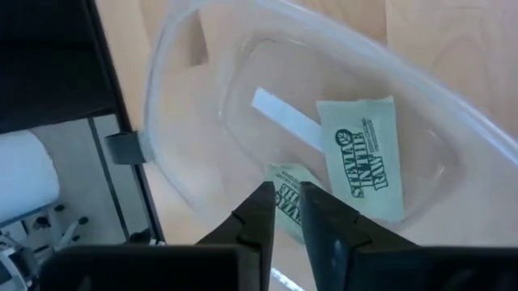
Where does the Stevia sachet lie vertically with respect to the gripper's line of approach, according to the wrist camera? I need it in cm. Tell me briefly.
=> 2.5 centimeters down in the wrist view.
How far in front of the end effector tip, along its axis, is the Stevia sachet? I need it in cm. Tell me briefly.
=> Approx. 3.1 centimeters.
